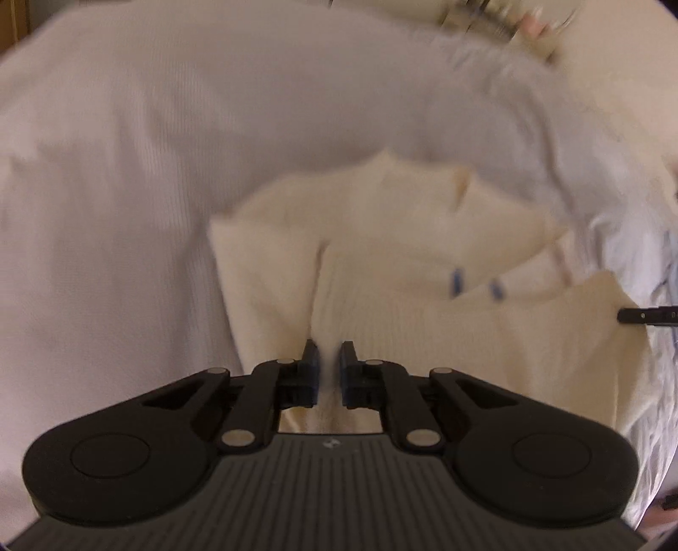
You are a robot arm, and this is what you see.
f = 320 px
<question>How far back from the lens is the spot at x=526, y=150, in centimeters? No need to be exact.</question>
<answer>49 centimeters.</answer>
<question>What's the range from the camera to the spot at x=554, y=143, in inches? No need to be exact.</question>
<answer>20 inches.</answer>
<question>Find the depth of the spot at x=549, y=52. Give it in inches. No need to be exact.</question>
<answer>39 inches.</answer>
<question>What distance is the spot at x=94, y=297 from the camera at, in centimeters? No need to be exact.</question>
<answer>18 centimeters.</answer>
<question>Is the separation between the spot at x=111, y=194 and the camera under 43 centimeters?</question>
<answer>Yes.</answer>
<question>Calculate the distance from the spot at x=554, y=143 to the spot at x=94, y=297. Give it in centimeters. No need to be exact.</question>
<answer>76 centimeters.</answer>
